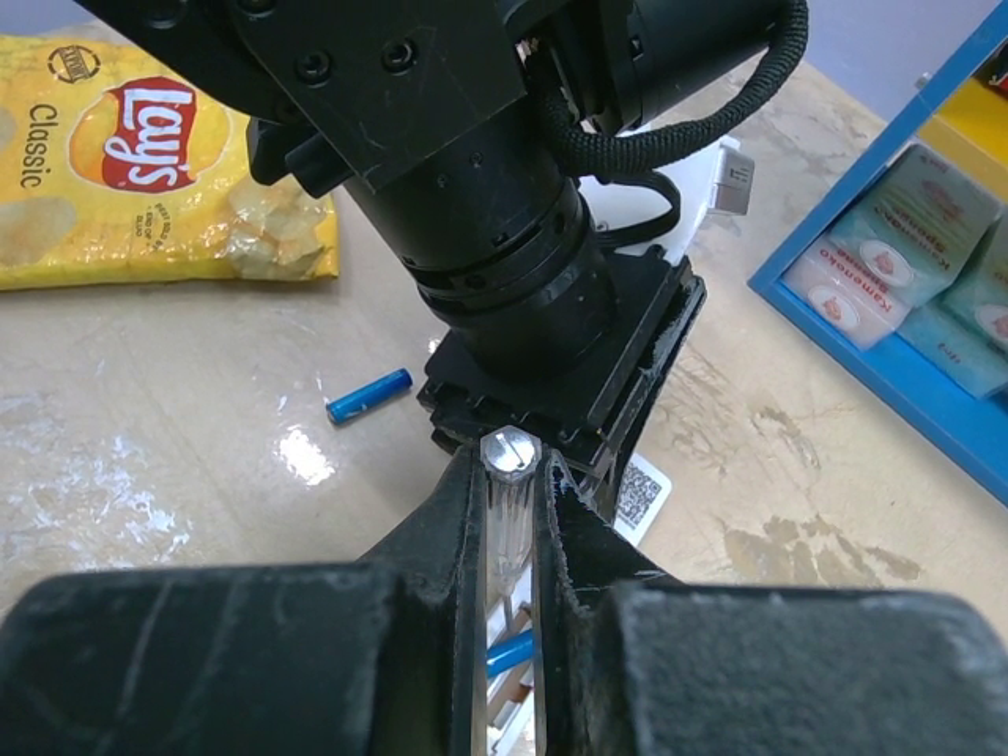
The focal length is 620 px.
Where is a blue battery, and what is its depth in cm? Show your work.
Position in the image: (340, 410)
Endpoints: (329, 416), (411, 376)
Size in the image = √((411 − 329)² + (416 − 376)²) = 91 px
True size ≈ 4.3 cm
Depth = focal length × true size / size in the image = 620 × 4.3 / 91 = 29.3 cm
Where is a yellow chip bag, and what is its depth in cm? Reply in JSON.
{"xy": [128, 185], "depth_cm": 30.0}
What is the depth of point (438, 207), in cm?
15.0
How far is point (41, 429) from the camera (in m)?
0.262
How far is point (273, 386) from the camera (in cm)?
29.5
